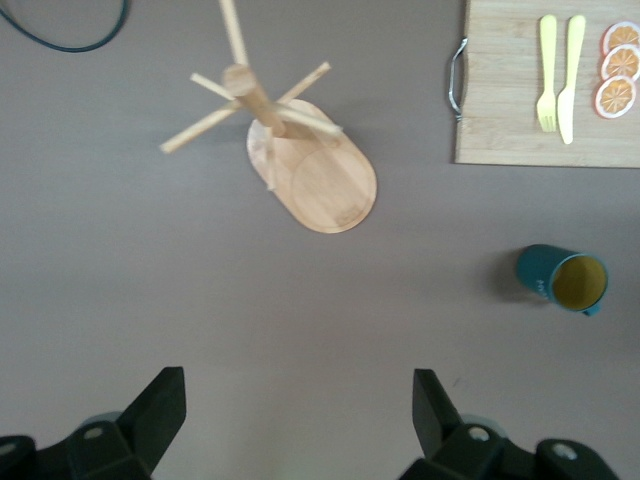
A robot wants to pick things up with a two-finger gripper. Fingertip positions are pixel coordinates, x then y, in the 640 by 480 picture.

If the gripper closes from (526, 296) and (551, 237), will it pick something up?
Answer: No

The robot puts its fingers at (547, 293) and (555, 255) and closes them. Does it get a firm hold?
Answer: No

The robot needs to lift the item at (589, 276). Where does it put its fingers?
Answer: [[552, 306], [580, 249]]

